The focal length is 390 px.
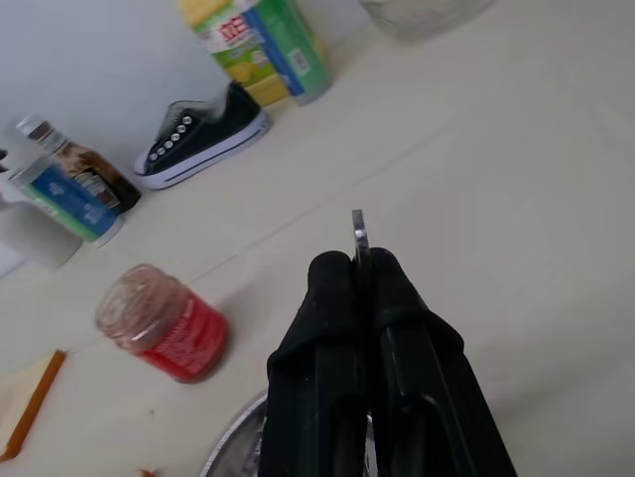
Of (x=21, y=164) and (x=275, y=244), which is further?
(x=21, y=164)

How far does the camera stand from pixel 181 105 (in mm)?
548

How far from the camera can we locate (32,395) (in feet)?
1.252

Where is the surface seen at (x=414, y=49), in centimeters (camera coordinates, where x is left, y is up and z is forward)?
(-11.8, 22.3, 45.7)

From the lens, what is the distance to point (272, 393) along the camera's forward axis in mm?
63

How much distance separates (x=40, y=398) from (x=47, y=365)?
0.034 m

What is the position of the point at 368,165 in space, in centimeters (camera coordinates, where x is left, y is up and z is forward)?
(-4.9, 6.6, 34.9)

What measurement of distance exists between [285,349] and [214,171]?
50.1 centimetres

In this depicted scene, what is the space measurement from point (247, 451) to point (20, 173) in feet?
1.667

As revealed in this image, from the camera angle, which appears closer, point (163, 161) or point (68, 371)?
point (68, 371)

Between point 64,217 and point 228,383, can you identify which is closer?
point 228,383

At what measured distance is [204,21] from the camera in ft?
1.657

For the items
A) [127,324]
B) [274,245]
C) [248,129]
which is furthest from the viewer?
[248,129]

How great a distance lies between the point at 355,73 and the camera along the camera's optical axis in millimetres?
498

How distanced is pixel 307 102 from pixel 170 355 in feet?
1.211

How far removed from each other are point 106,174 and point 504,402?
61.3 centimetres

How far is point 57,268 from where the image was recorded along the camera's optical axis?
645mm

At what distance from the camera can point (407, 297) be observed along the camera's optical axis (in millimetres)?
72

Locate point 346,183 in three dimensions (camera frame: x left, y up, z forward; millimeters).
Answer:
(-30, 50, 348)

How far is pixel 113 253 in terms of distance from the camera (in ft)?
1.801

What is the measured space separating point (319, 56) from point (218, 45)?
5.69 inches

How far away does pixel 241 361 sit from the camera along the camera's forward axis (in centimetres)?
27.4

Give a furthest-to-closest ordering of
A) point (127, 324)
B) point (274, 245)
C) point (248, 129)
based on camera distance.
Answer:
point (248, 129) > point (274, 245) > point (127, 324)
